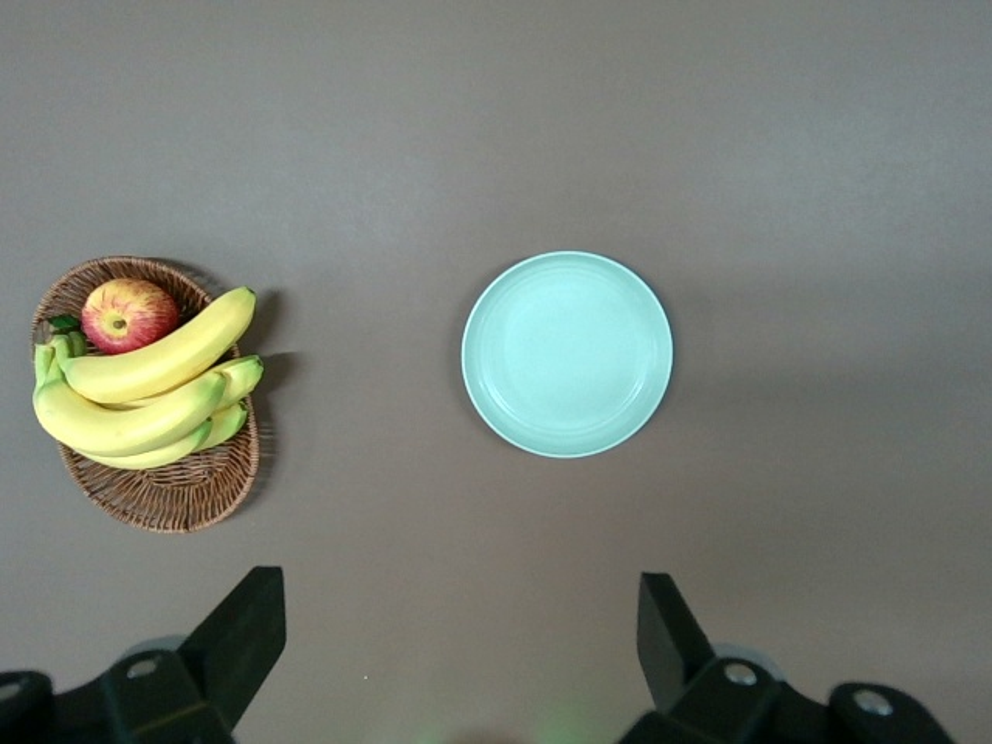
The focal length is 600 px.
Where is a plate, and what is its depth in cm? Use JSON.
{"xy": [566, 341], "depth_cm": 58.5}
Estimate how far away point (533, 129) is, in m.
0.549
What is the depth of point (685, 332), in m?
0.585
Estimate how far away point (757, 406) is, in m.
0.598
